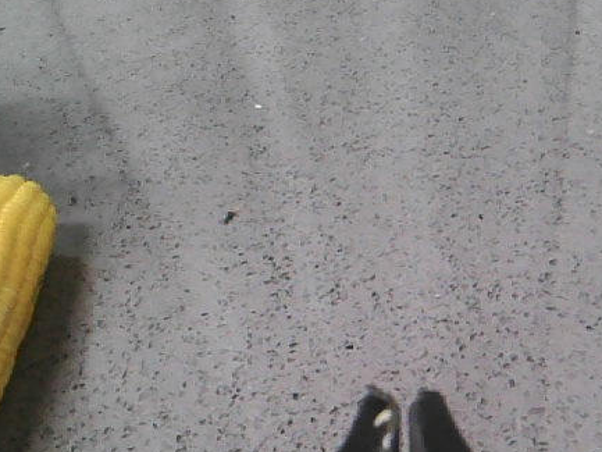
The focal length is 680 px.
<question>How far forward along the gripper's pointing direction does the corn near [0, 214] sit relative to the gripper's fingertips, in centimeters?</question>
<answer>14.9 centimetres in the pointing direction.</answer>
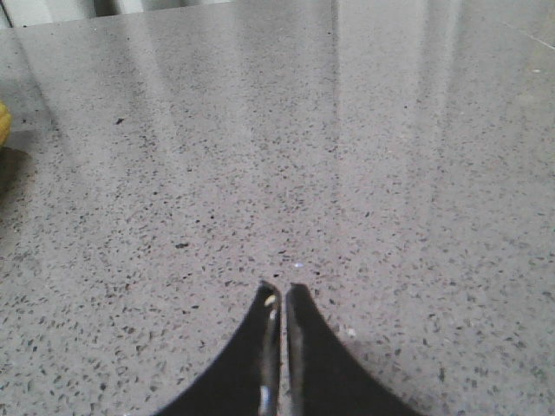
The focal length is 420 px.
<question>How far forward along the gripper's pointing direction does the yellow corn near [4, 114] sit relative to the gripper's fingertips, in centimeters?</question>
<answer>18.9 centimetres in the pointing direction.</answer>
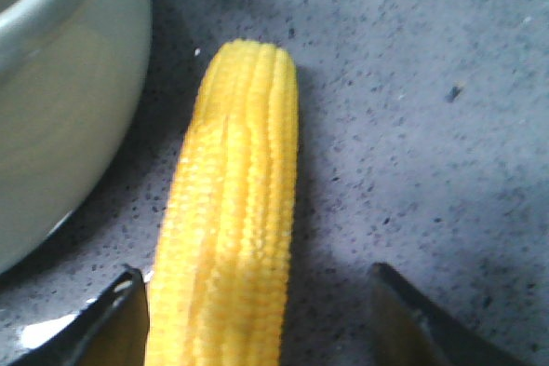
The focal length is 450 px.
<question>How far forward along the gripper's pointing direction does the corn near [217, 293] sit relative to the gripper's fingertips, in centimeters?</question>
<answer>2.9 centimetres in the pointing direction.</answer>
